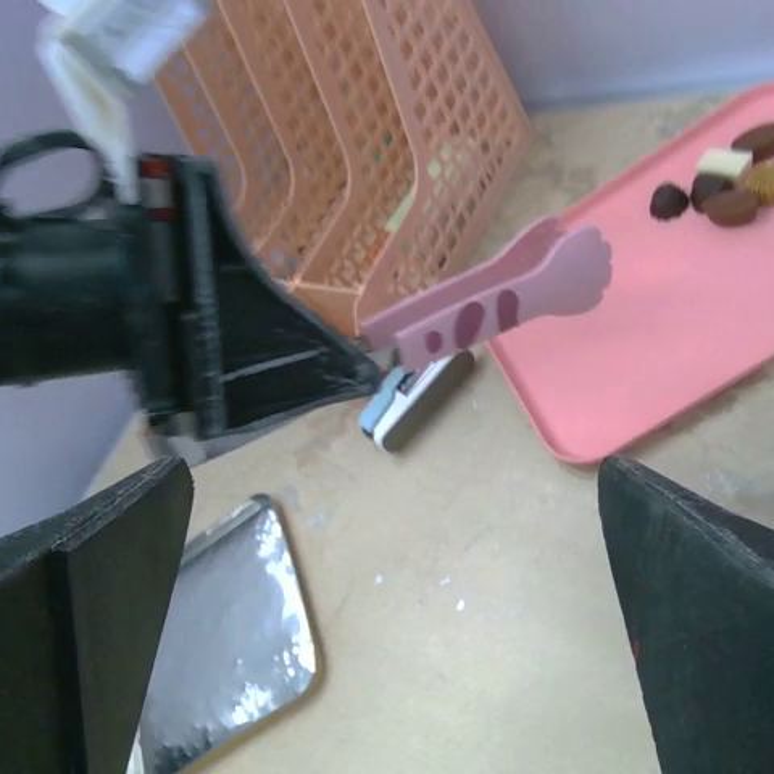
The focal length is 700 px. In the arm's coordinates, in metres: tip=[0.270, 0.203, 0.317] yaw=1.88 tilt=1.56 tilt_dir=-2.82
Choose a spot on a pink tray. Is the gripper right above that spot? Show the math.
Pink tray: at (721, 294)
Where the gripper would land: (701, 741)
Offset right in the image ≈ 0.086 m
Offset up in the image ≈ 0.272 m
Image right, in the arm's axes = (cos(yaw), sin(yaw)) = (cos(1.88), sin(1.88)) = (-0.304, 0.953)
Image up, in the arm's axes = (-sin(yaw), cos(yaw)) = (-0.953, -0.304)
Move = offset right × image right + offset up × image up = 0.086 × (-0.304, 0.953) + 0.272 × (-0.953, -0.304) = (-0.285, -0.001) m
Goal = tip + move = (0.270, 0.203) + (-0.285, -0.001) = (-0.015, 0.202) m
Distance to move = √((-0.285)² + (-0.001)²) = 0.285 m
Lined up (within 0.02 m)? 0.285 ≥ 0.02, so no
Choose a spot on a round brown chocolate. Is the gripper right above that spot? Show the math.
Round brown chocolate: at (731, 208)
Where the gripper would land: (701, 741)
Offset right in the image ≈ 0.112 m
Offset up in the image ≈ 0.330 m
Image right, in the arm's axes = (cos(yaw), sin(yaw)) = (cos(1.88), sin(1.88)) = (-0.304, 0.953)
Image up, in the arm's axes = (-sin(yaw), cos(yaw)) = (-0.953, -0.304)
Move = offset right × image right + offset up × image up = 0.112 × (-0.304, 0.953) + 0.330 × (-0.953, -0.304) = (-0.349, 0.006) m
Goal = tip + move = (0.270, 0.203) + (-0.349, 0.006) = (-0.079, 0.209) m
Distance to move = √((-0.349)² + 0.006²) = 0.349 m
Lined up (within 0.02 m)? 0.349 ≥ 0.02, so no
